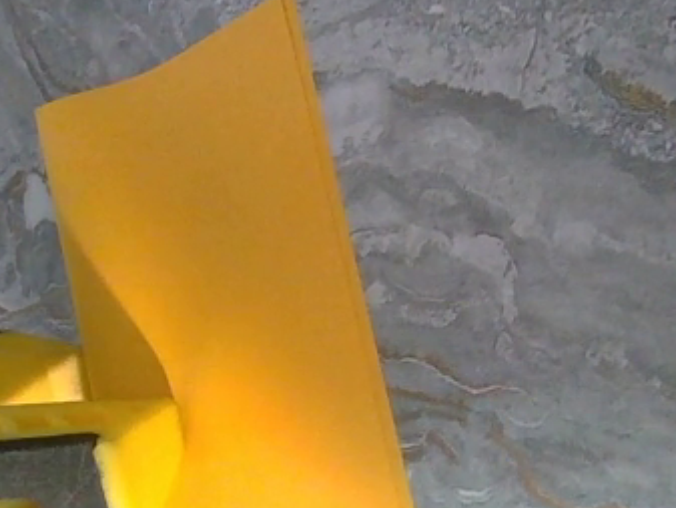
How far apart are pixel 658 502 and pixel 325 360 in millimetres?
77

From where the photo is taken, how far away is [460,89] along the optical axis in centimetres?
14.6

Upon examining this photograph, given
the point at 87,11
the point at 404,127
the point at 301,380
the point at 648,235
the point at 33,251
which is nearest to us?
the point at 648,235

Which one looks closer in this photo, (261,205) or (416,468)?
(416,468)

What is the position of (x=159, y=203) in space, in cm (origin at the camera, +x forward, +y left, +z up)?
(21.1, 4.7, 1.3)

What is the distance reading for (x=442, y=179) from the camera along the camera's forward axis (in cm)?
15.2

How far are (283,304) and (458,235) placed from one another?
0.170 ft

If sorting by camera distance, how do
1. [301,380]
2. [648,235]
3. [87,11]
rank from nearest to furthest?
[648,235], [301,380], [87,11]

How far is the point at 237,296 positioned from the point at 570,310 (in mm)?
88

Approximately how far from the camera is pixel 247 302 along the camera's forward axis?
19.3 centimetres

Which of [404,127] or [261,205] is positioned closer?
[404,127]

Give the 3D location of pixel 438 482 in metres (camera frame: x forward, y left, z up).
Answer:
(0.161, -0.021, -0.047)

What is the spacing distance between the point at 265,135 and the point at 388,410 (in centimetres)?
6.8

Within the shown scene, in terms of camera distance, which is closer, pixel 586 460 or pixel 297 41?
pixel 586 460

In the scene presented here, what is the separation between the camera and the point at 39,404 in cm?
18.3

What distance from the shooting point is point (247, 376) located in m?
0.196

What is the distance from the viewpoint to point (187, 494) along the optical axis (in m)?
0.217

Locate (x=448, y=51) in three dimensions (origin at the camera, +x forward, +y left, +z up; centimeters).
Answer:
(14.7, -2.1, 3.8)

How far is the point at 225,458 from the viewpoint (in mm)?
206

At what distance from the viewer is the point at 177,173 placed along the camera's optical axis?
0.205 meters

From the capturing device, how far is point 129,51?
214mm
